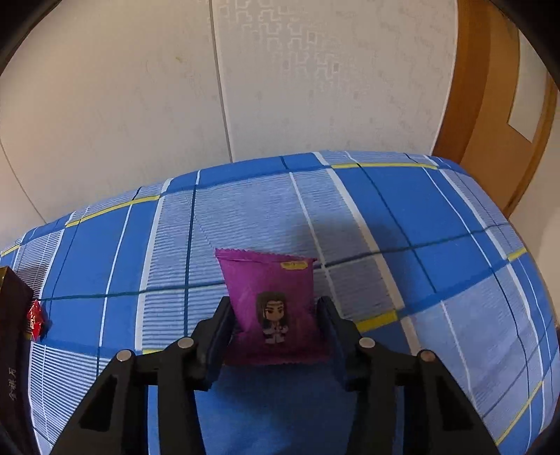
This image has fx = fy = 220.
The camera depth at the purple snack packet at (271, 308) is 96 millimeters.
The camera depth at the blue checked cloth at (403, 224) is 161 millimeters.
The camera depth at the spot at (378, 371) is 57 millimeters.
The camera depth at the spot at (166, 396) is 46 millimeters.
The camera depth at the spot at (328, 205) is 174 millimeters.
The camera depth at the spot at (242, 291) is 98 millimeters.
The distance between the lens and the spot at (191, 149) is 237 millimeters.
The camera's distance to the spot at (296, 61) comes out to 175 millimeters.
